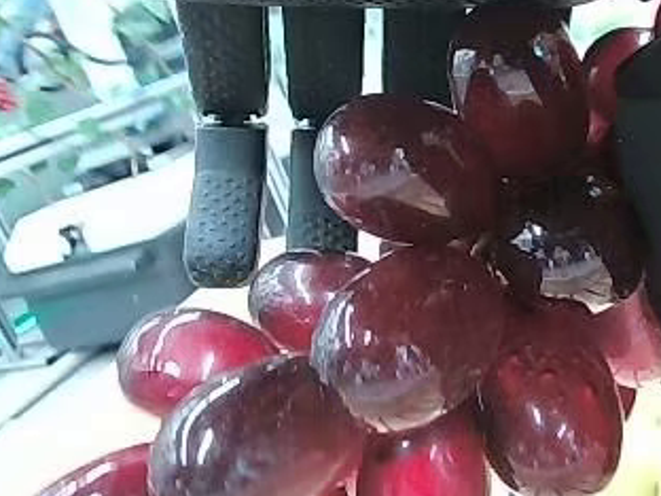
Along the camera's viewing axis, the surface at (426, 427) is 8.3 centimetres out.
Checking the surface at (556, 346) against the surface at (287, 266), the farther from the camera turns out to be the surface at (287, 266).
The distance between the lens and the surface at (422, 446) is 8.4 centimetres.
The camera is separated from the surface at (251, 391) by 8.0 centimetres.
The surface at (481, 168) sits 8.6 centimetres from the camera.
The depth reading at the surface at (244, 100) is 14.3 centimetres.
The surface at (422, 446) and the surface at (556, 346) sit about 2.1 centimetres from each other.
